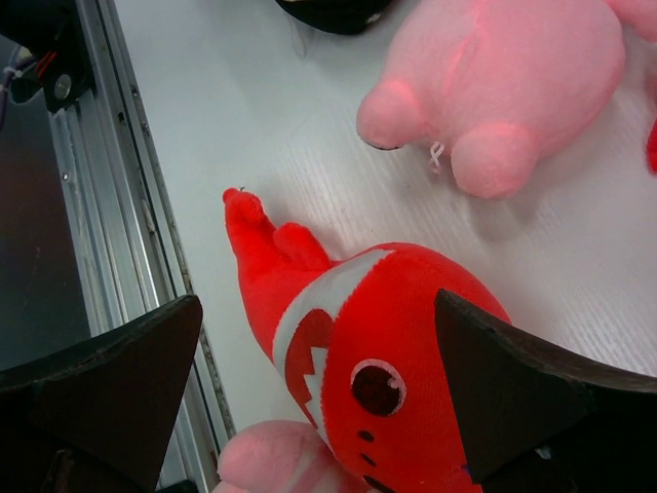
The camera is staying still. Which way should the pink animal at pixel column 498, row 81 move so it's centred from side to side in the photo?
left
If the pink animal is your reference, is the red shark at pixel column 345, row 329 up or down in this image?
down
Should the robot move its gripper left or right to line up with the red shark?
right
